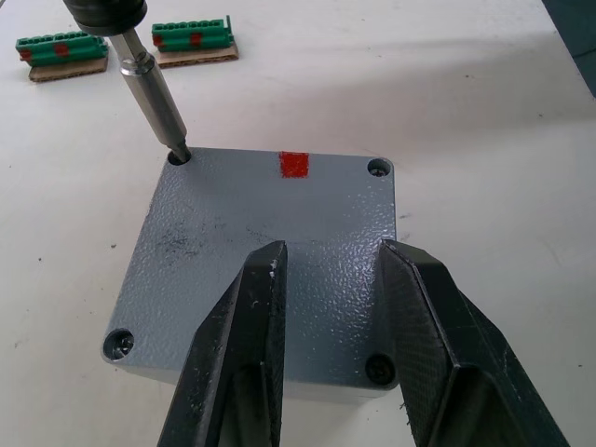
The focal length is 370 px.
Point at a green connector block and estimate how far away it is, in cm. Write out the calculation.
Pixel: (65, 47)
Edge pixels: (59, 33), (63, 63)
Size in pixels = √((63 - 59)² + (63 - 33)²) = 30 px
True size ≈ 1.6 cm
Distance from the camera = focal length × true size / size in pixels = 370 × 1.6 / 30 = 19.7 cm
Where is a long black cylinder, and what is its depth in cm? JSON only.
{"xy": [100, 18], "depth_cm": 7.4}
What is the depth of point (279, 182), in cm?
11.4
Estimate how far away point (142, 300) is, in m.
0.095
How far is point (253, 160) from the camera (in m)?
0.117
